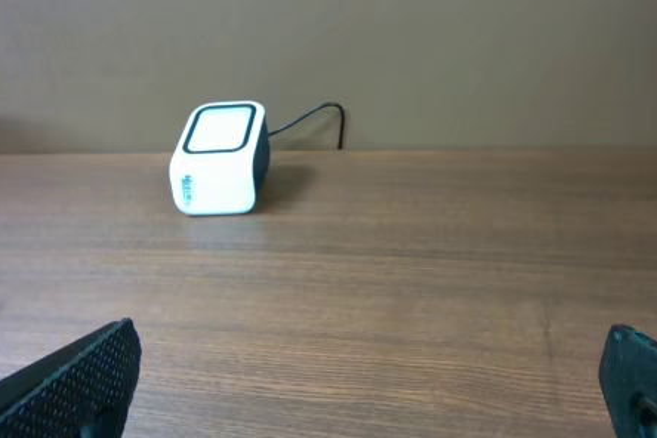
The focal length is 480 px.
(1) Teleop check — nudging the hand 60 cm forward, would it still be short of the white barcode scanner? Reply YES or NO.
Solution: NO
(2) In this picture, the white barcode scanner is left of the gripper or right?
Solution: Left
